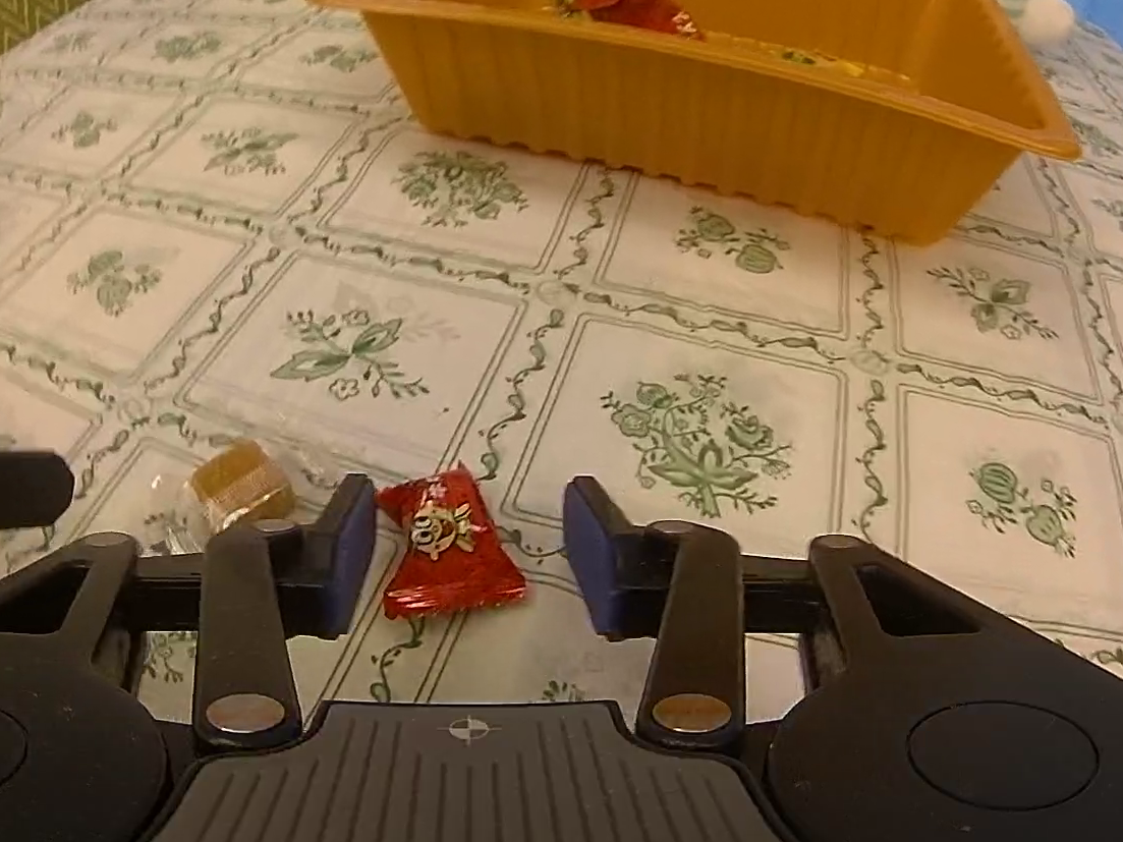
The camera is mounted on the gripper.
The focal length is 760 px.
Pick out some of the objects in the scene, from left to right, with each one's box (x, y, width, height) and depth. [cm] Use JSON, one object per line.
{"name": "clear wrapped yellow candy", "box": [189, 440, 107, 95], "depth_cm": 17.8}
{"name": "red candy wrapper", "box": [377, 466, 149, 153], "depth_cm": 15.9}

